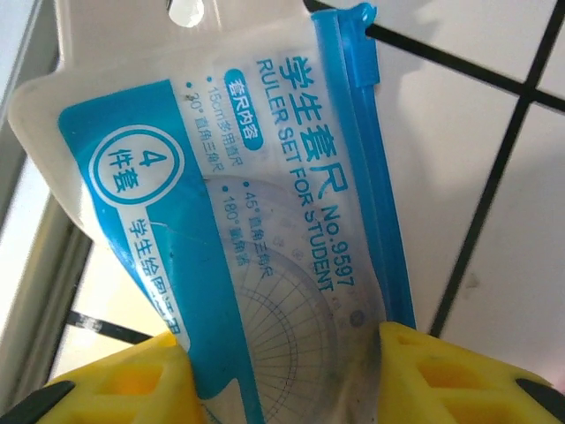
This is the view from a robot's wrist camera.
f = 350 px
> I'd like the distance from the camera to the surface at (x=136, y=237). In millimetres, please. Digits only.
74
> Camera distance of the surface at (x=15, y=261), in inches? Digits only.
3.6
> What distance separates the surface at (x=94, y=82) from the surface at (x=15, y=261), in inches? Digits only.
2.1
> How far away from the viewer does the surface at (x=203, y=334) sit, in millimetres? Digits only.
76
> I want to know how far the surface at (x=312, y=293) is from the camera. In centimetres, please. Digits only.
8.3
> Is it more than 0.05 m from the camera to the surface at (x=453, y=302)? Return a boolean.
true
